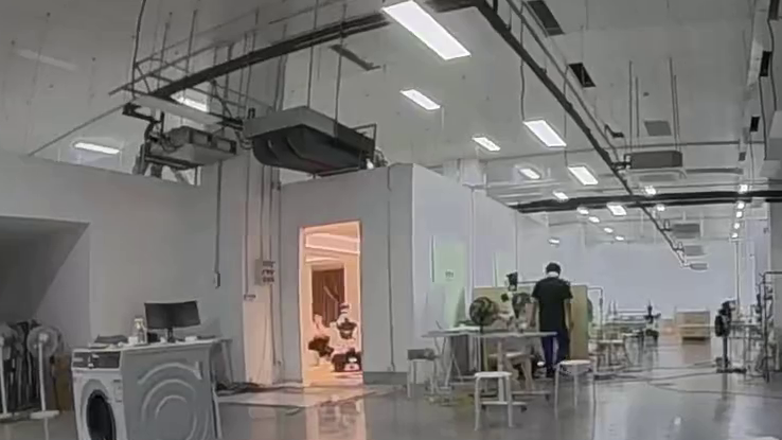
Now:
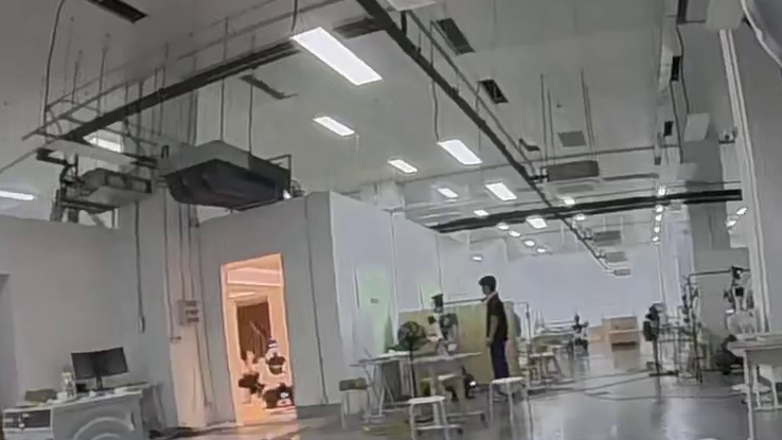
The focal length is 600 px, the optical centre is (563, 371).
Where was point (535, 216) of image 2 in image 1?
[616, 203]
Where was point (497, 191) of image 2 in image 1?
[579, 175]
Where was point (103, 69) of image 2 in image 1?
[193, 31]
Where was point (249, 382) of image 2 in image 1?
[319, 344]
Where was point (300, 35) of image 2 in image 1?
[391, 7]
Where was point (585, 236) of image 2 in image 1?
[664, 227]
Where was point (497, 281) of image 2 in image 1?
[566, 265]
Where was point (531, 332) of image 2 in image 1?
[603, 318]
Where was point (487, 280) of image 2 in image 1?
[556, 264]
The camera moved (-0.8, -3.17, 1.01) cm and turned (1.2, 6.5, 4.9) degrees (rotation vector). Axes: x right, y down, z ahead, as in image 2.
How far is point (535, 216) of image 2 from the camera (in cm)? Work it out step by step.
Same point in image 1: (616, 203)
Lens distortion: small
With the camera's turn undone = (616, 203) rotated by (-1.2, -6.5, -4.9) degrees = (534, 216)
Parallax in x = 534 - 535 = -1 px, too small to triangulate
Depth ≈ 811.0 cm
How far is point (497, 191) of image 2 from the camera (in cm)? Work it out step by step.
Same point in image 1: (579, 175)
Lens distortion: small
With the camera's turn undone = (579, 175) rotated by (-1.2, -6.5, -4.9) degrees = (495, 190)
Parallax in x = 495 - 497 = -2 px, too small to triangulate
Depth ≈ 830.5 cm
